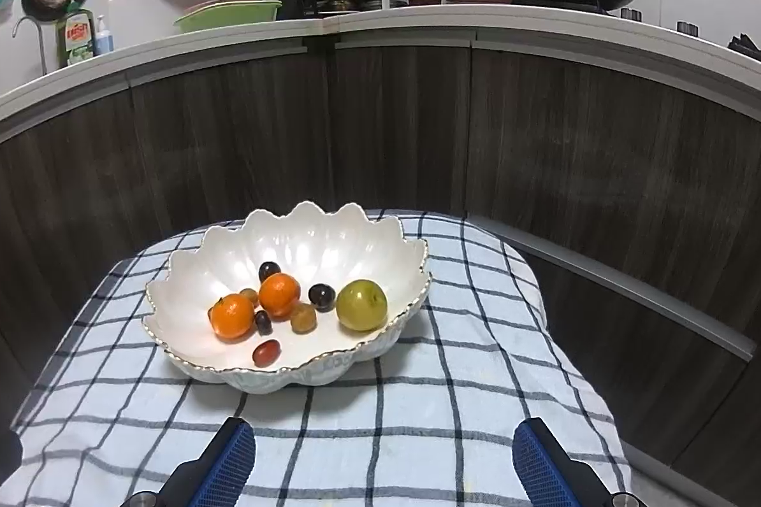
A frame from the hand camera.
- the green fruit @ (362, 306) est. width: 4.7 cm
